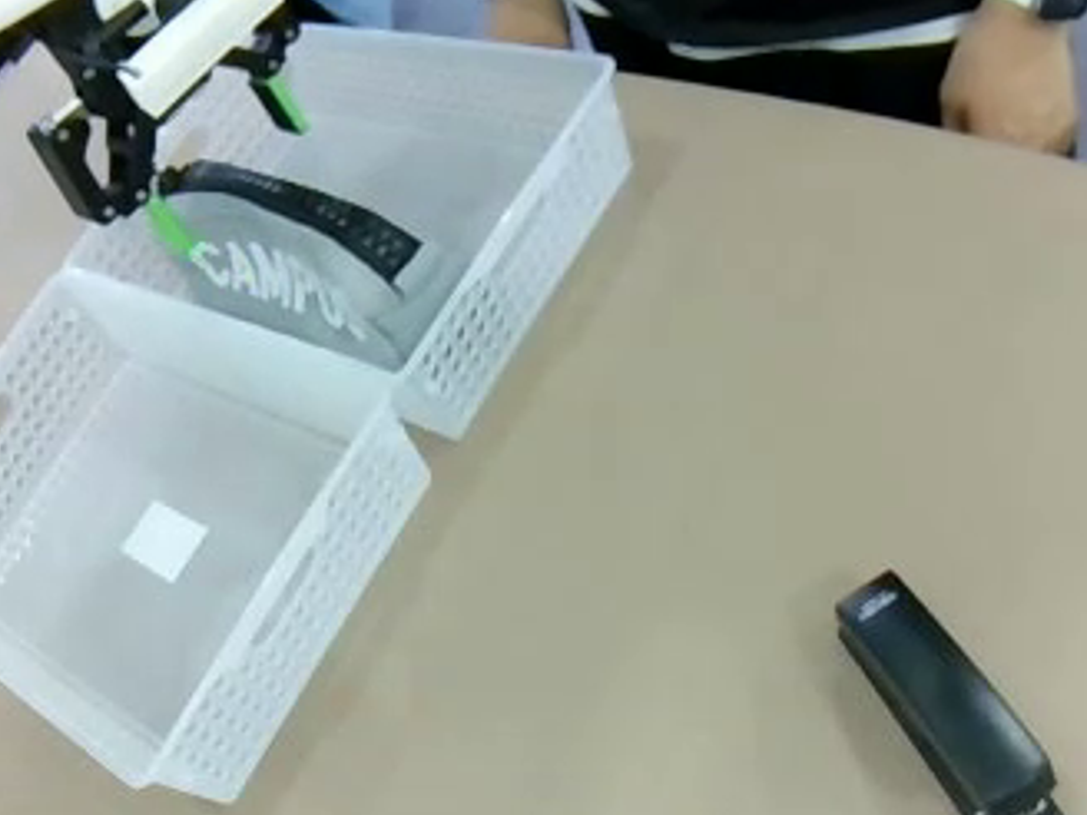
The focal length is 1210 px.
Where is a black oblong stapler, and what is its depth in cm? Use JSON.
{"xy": [992, 770], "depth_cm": 38.4}
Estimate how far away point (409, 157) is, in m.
0.720
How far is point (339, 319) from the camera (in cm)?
64.6
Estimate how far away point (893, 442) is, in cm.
51.7
